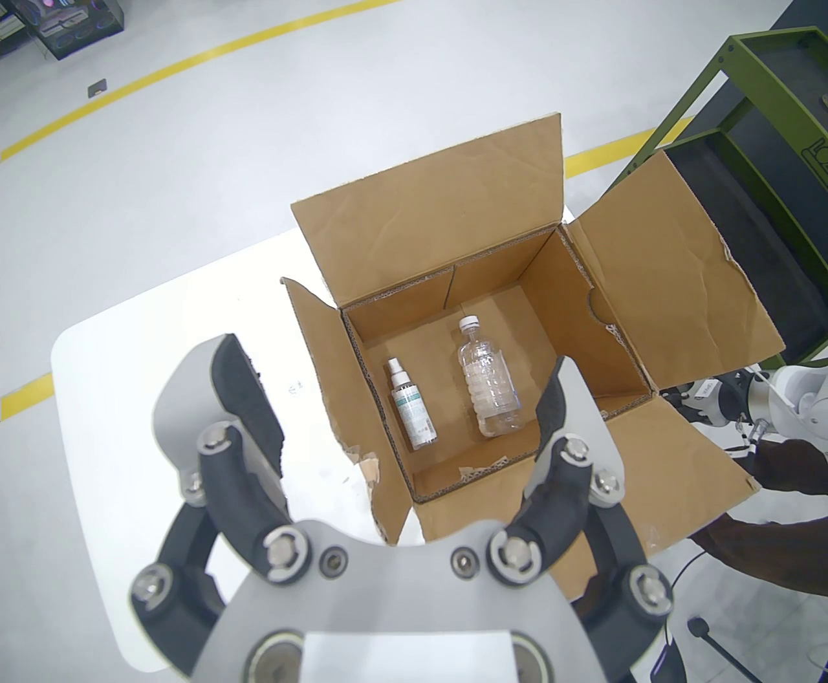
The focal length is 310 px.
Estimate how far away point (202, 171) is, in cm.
132.3
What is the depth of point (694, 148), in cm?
84.5
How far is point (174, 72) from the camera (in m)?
1.471
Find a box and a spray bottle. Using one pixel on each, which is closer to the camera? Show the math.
Box: pixel (452, 214), depth ≈ 35.0 cm
Spray bottle: pixel (409, 405), depth ≈ 45.9 cm
Depths: 35.0 < 45.9
Closer: box
